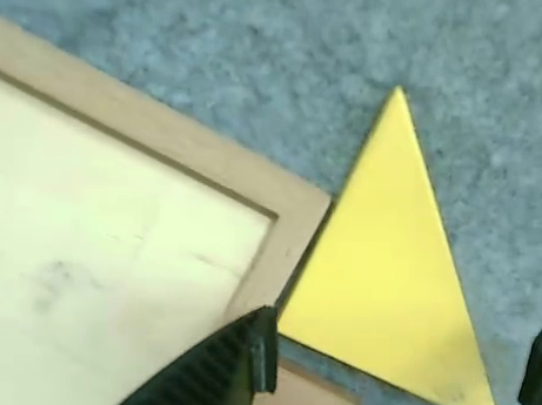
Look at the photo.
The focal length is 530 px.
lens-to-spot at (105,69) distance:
13cm.
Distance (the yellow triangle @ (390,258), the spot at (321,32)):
6cm.
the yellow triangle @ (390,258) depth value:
13cm.
